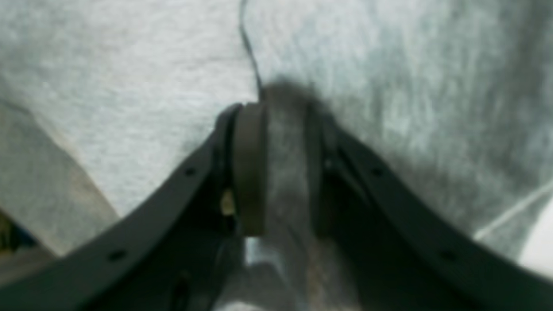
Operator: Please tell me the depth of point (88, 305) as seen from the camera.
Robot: 4.7 cm.
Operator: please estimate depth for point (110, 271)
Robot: 5.4 cm.
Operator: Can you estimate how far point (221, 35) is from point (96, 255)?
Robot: 9.5 cm.
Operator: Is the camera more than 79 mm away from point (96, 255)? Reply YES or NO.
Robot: NO.
